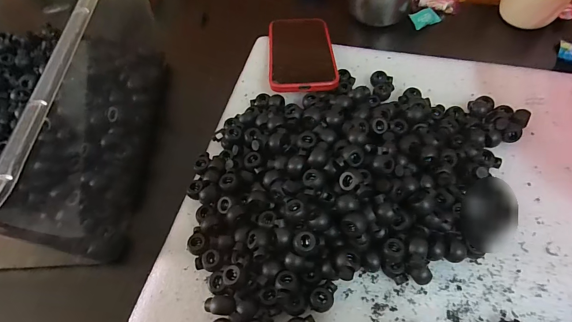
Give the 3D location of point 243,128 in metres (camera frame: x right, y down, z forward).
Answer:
(-0.039, -0.030, 0.296)

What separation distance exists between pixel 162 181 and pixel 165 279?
108 millimetres

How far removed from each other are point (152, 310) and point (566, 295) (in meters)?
0.305

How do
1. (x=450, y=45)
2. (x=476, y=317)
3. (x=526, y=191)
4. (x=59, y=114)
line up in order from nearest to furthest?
1. (x=476, y=317)
2. (x=526, y=191)
3. (x=59, y=114)
4. (x=450, y=45)

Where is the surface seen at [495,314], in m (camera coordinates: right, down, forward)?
(0.148, 0.109, 0.220)

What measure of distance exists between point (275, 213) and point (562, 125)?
0.931ft

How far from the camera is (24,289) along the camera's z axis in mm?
274

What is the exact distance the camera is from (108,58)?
35.7cm

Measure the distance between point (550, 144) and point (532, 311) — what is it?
0.153 m

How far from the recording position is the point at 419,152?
0.259m

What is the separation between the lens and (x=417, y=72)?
0.342 m

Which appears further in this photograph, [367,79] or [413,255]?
[367,79]

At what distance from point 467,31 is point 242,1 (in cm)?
30.4

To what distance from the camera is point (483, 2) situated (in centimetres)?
41.0

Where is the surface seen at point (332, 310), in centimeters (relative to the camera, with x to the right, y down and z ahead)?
(3.4, 11.0, 23.1)

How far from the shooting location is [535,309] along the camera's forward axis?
0.220 m

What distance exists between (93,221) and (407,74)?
1.098 ft

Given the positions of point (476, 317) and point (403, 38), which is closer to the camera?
point (476, 317)

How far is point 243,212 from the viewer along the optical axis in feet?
0.827

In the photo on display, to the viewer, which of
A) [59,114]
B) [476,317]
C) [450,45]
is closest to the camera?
[476,317]

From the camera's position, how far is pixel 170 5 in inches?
18.30

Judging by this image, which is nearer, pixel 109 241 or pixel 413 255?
pixel 413 255

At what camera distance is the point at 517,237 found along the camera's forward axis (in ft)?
0.807
